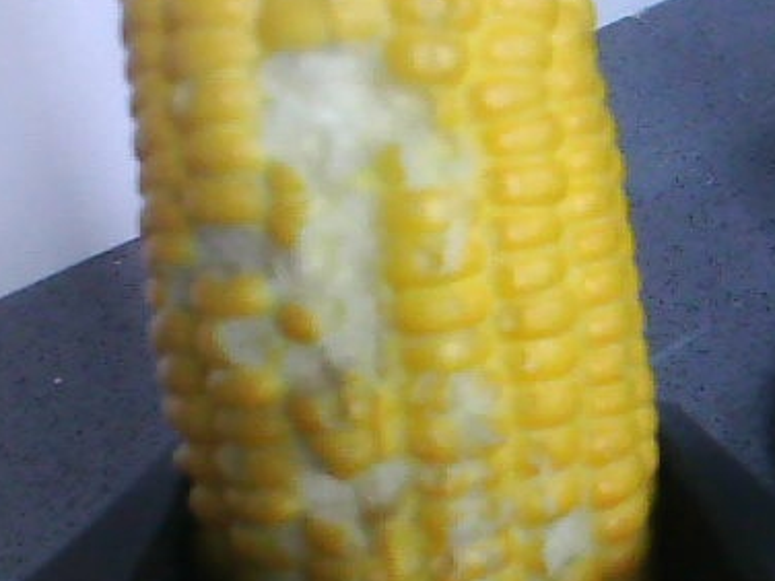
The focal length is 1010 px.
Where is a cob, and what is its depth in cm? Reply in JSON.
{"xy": [386, 235], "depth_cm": 8.5}
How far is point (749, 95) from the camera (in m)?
0.687
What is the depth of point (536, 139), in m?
0.090
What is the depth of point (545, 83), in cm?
9.1
